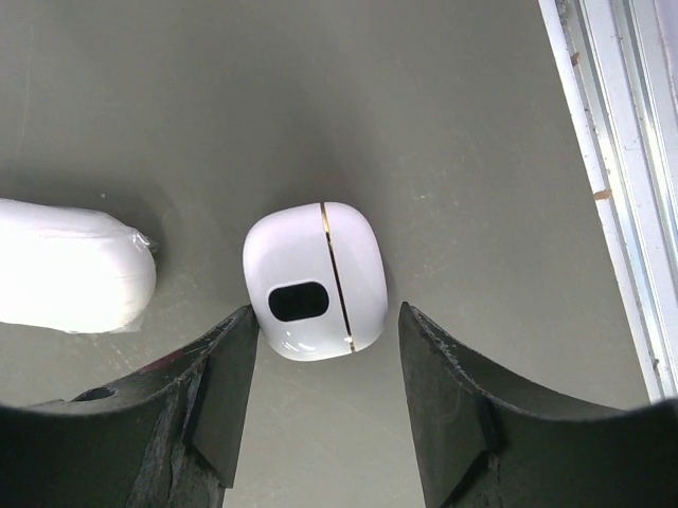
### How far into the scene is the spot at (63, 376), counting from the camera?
15.7 centimetres

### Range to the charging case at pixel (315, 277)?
12.2 centimetres

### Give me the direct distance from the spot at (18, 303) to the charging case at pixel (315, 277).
9.3 centimetres

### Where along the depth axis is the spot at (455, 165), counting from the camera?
14.2 centimetres

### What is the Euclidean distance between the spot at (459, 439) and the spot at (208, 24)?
13.0 centimetres

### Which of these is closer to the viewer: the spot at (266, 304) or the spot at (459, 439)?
the spot at (459, 439)

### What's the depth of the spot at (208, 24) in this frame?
12.3 centimetres

